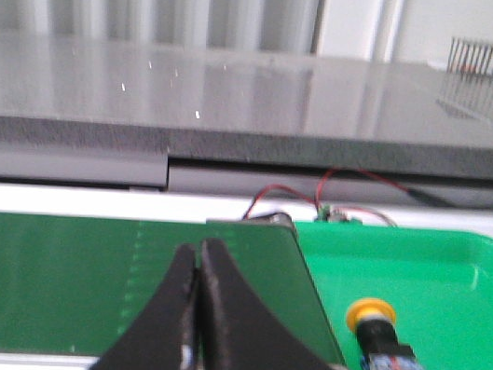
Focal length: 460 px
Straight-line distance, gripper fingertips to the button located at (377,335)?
28.1 centimeters

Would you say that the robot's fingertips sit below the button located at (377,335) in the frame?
no

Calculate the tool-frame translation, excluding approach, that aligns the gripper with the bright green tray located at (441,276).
right 23.8 centimeters, down 20.5 centimeters

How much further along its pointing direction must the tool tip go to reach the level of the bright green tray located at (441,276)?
29.1 centimeters

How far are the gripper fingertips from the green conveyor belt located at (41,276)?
23.0 centimeters

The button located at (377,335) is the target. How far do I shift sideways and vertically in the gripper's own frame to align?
right 13.0 centimeters, down 17.6 centimeters

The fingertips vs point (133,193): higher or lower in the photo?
lower

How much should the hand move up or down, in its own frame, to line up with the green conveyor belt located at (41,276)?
down 11.8 centimeters

